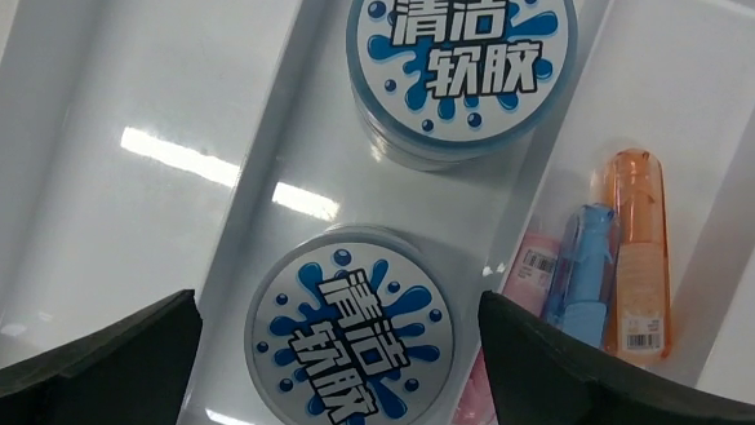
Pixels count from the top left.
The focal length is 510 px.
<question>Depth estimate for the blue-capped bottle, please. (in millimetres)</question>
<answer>approximately 193 millimeters</answer>
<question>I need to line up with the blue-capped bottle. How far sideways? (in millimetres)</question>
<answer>right: 89 millimeters</answer>
